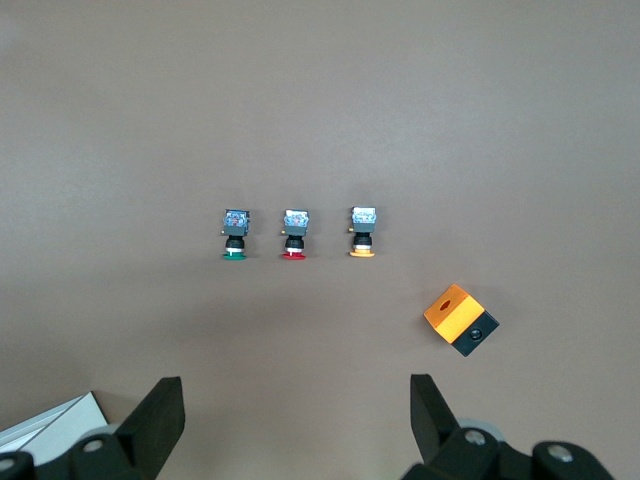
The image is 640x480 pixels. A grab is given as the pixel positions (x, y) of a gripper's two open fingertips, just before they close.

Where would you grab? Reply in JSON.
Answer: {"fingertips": [[220, 236], [254, 239]]}

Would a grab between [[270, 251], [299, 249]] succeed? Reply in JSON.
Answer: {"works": false, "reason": "finger_hits_object"}

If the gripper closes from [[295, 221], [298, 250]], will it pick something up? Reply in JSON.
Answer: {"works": false, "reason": "too_narrow"}

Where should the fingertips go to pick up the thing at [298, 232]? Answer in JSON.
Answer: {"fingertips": [[280, 232], [313, 234]]}

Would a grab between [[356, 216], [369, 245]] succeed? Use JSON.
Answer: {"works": false, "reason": "too_narrow"}

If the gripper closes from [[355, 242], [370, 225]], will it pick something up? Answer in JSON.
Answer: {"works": false, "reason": "too_narrow"}

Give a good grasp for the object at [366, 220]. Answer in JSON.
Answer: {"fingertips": [[346, 230], [379, 231]]}

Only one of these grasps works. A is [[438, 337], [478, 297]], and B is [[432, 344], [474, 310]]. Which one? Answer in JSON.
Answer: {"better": "A", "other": "finger_hits_object"}

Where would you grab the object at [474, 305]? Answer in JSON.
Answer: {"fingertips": [[442, 341], [479, 297]]}

